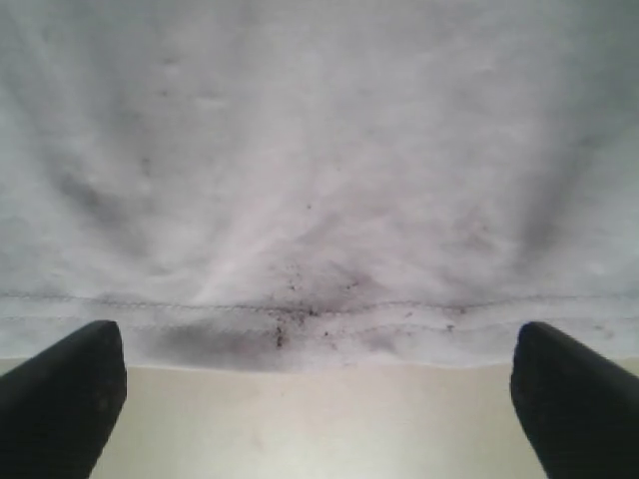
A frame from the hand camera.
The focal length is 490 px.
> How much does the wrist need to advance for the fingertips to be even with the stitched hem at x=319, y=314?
0.8 inches
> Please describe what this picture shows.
The picture shows a pale fabric with a stitched lower edge and scattered dark stains, lying on a light beige surface between two dark gripper fingers.
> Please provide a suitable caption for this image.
Stained pale fabric viewed between two dark gripper fingers.
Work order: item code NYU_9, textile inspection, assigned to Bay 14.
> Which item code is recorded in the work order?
The recorded item code is NYU_9.
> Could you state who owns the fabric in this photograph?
The owner of the fabric cannot be determined from the photograph.
